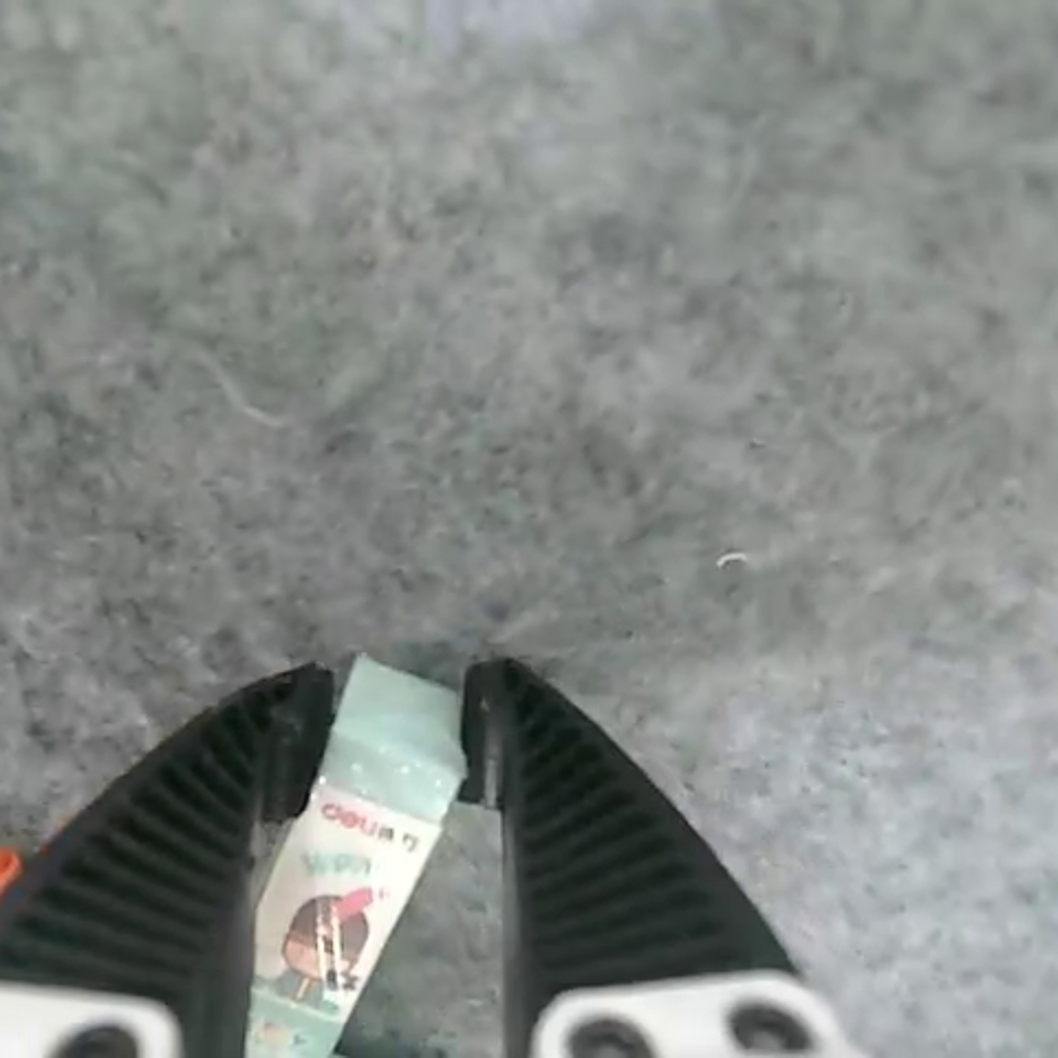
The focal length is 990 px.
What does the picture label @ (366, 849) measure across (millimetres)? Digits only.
17
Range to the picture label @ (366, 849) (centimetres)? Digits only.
12.1
